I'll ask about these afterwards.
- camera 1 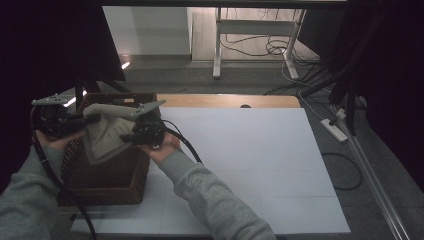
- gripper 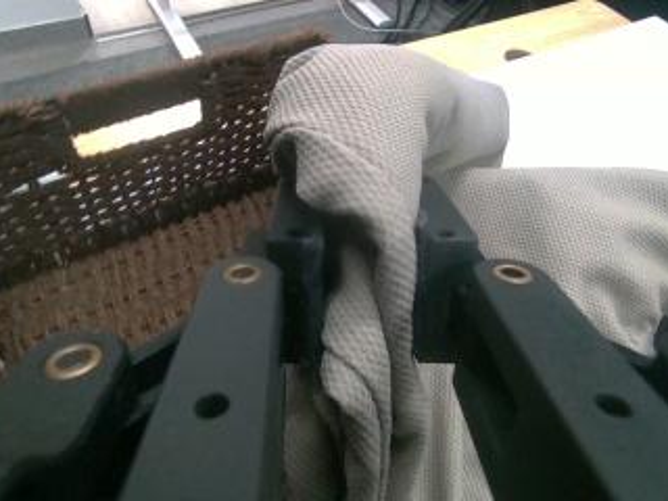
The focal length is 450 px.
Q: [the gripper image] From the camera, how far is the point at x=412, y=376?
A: ~0.092 metres
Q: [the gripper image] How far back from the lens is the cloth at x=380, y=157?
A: ~0.088 metres
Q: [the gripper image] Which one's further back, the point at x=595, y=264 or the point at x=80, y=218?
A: the point at x=80, y=218
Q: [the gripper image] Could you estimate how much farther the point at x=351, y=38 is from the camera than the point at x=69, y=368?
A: ~1.738 metres
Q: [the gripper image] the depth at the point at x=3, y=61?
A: ~1.421 metres
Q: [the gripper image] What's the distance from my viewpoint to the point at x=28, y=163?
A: ~0.256 metres
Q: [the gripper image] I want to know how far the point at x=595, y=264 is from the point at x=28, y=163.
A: ~0.288 metres
